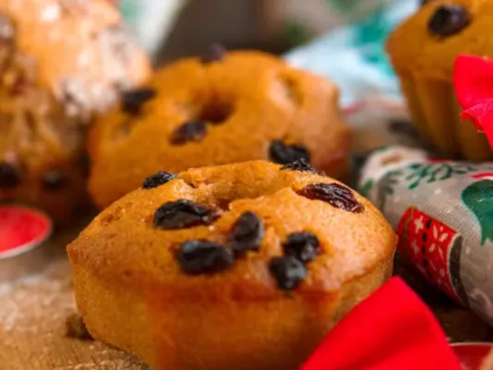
Input: What's the distance to the raisin at 184,215 from the camera position, in centimetres? Tell me briefly.
Output: Roughly 25.9 cm from the viewpoint.
Input: What's the distance to the muffin top at 236,232 from the camera position, in centimetres? Tell me briefly.
Output: Roughly 25.3 cm from the viewpoint.
Input: What's the distance to the raisin-studded muffin at 218,121 from the camera position, in centimetres? Tell me briefly.
Output: Roughly 33.2 cm from the viewpoint.
Input: Give an estimate of the distance between the muffin top at 236,232 and the raisin at 184,215. Report lengths in centimetres. Tell me briefly.
Output: About 1.3 cm.
Input: The raisin-studded muffin at 218,121, the raisin at 184,215: bigger? Answer in a sentence.
Output: The raisin-studded muffin is bigger.
